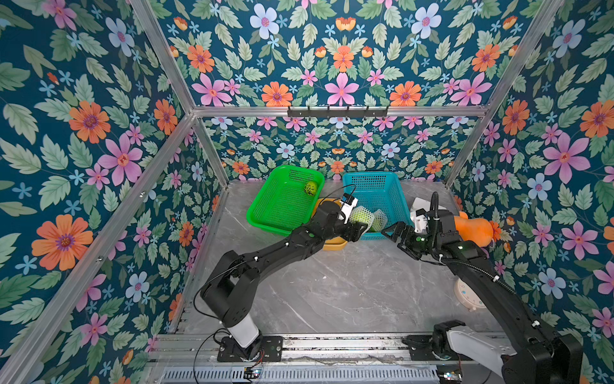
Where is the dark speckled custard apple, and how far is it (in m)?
(310, 188), 1.111 m
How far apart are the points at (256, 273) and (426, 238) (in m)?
0.476
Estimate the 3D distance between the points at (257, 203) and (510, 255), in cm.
102.0
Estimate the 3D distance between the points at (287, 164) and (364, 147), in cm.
38.8
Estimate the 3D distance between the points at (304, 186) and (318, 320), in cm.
58.5
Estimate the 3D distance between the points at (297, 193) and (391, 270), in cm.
56.4
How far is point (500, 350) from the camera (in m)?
0.496
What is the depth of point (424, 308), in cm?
83.7
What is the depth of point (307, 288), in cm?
88.3
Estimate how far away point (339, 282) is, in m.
0.898
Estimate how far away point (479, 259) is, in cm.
53.7
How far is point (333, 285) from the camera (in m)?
0.892
